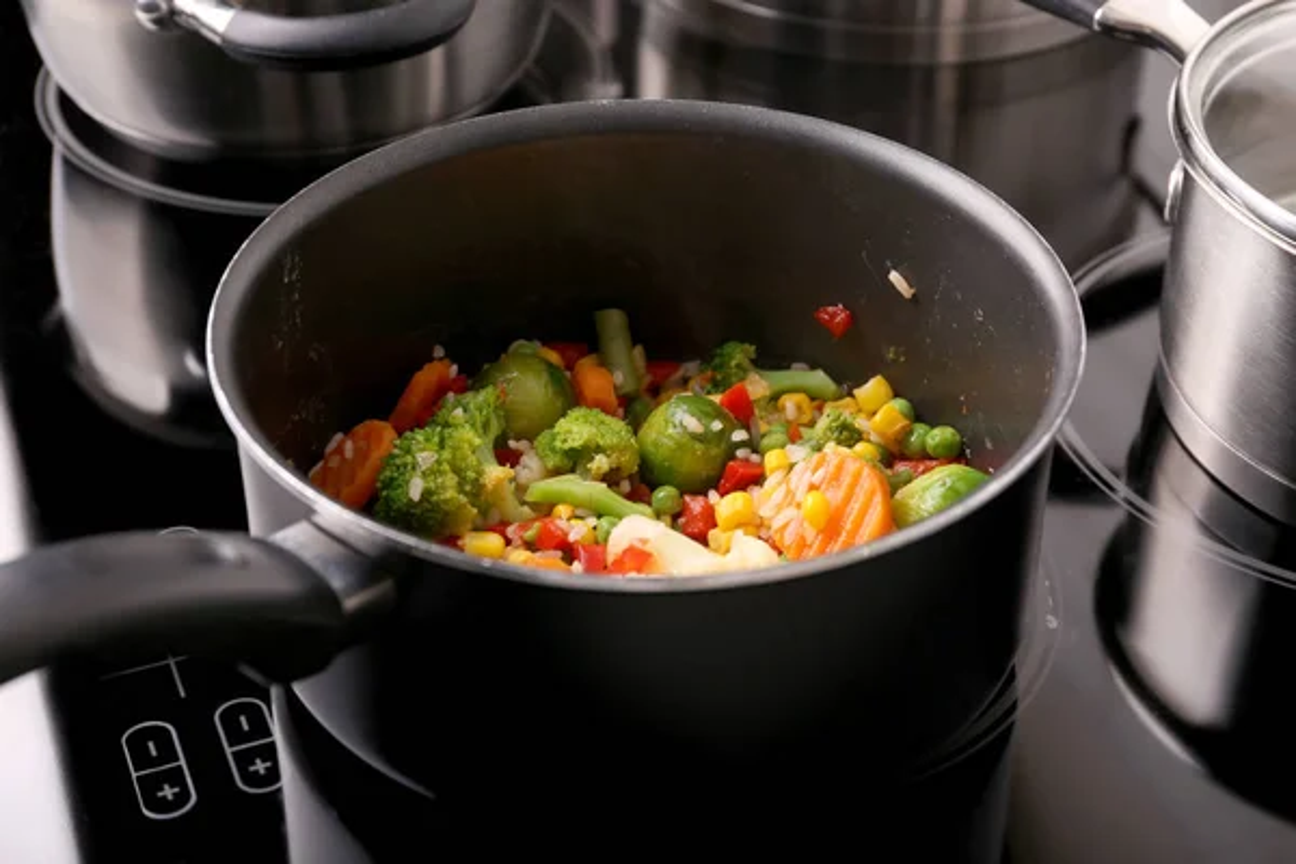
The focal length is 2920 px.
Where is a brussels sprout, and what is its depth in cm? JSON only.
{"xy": [530, 394], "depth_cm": 73.7}
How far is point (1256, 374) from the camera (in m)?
0.71
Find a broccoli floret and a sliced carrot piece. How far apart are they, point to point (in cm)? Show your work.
Broccoli floret: pixel (450, 471), depth ~ 69.4 cm
Sliced carrot piece: pixel (843, 500), depth ~ 68.8 cm
Difference across the image ~ 9.3 cm
Depth difference = 69.4 - 68.8 = 0.6 cm
Distance = sqrt(difference across the image**2 + depth difference**2) = sqrt(9.3**2 + 0.6**2) = 9.3 cm
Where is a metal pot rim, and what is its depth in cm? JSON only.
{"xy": [597, 126], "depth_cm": 71.8}
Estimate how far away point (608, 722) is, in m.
0.61
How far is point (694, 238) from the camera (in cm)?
74.9
